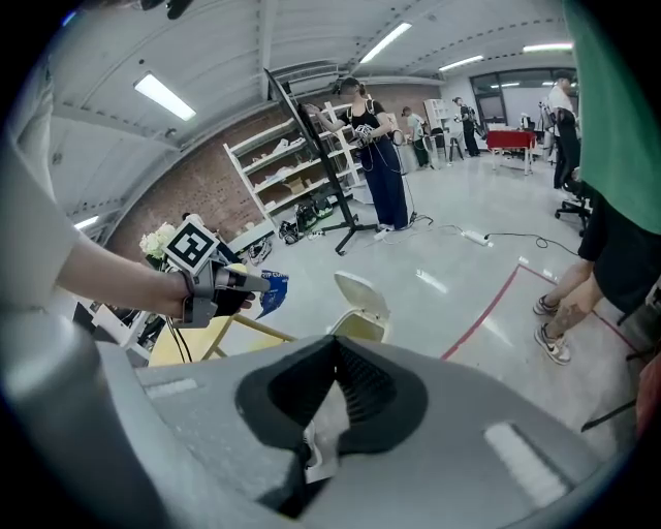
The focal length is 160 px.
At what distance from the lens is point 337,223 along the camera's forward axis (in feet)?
8.13

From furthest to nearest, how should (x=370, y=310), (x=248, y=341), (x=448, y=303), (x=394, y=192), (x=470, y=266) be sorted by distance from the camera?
(x=394, y=192) > (x=248, y=341) > (x=470, y=266) > (x=448, y=303) > (x=370, y=310)

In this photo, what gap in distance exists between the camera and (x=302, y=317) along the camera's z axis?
1.23 metres

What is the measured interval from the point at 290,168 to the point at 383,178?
1.96 m

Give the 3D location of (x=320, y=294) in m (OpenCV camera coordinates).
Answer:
(-0.128, 0.309, 1.359)

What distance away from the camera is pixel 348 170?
2.92 m

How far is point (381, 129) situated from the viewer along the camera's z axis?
1.11 meters

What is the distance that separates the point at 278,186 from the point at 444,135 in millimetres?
5049

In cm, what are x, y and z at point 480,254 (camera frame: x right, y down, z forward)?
(114.8, -4.2, 97.2)

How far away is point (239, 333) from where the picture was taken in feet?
4.47

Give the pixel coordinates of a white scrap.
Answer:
[312,435]

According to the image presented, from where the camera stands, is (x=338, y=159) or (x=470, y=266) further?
(x=338, y=159)

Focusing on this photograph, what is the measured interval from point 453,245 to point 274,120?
149.18 inches

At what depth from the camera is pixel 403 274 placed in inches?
46.08

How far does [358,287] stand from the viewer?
45.7cm

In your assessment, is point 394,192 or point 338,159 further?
point 338,159

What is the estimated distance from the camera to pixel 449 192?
1.91 metres

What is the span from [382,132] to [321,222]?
1.84 metres
